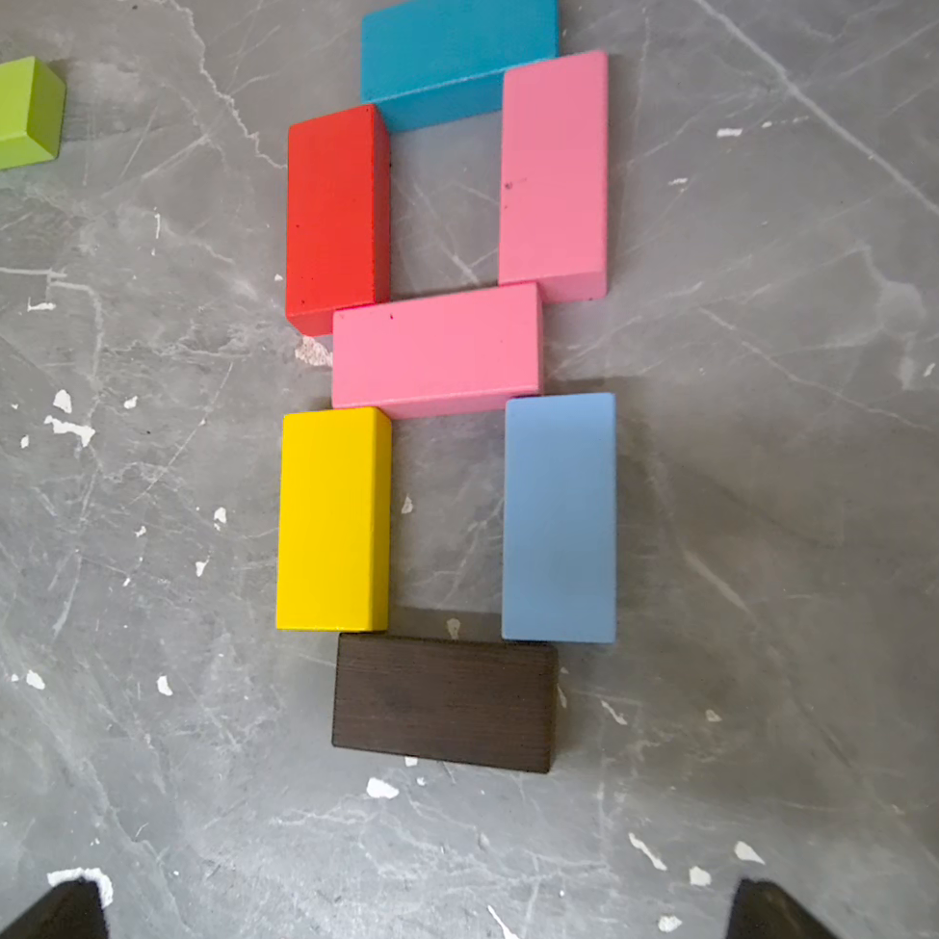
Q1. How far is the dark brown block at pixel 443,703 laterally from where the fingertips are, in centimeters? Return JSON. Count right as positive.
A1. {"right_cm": 1.0}

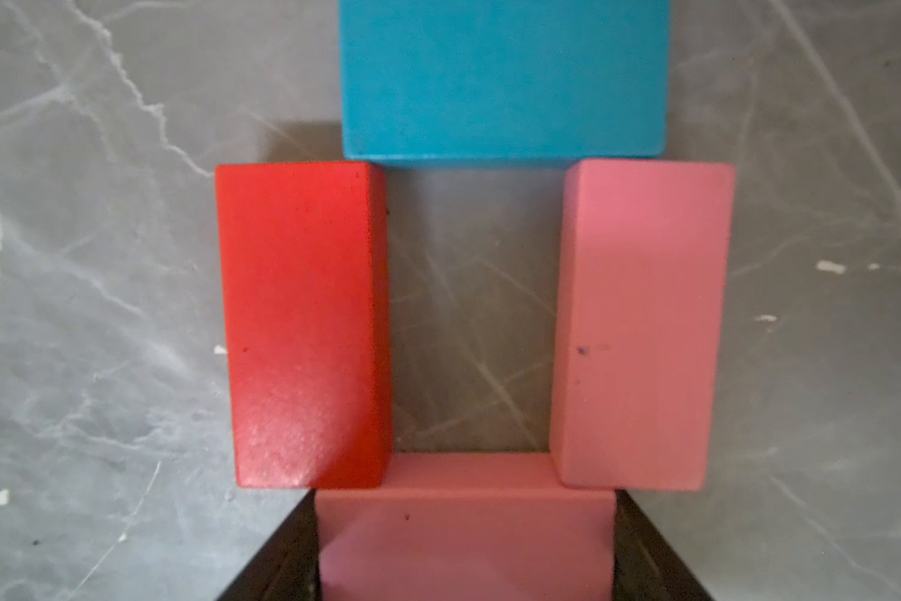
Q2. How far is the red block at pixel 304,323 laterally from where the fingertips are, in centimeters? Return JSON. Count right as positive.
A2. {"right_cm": -3.0}

